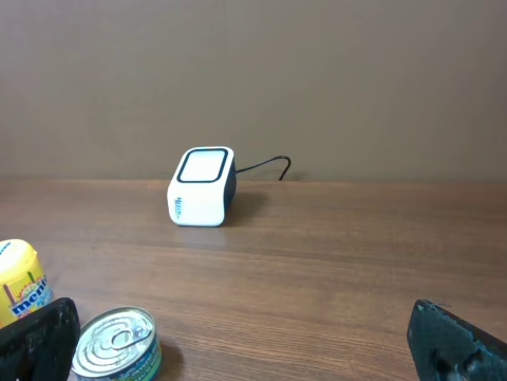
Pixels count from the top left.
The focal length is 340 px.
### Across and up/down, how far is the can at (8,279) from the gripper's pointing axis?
22.2 centimeters to the left, 13.8 centimeters down

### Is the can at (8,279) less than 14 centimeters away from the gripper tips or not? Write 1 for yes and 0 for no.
0

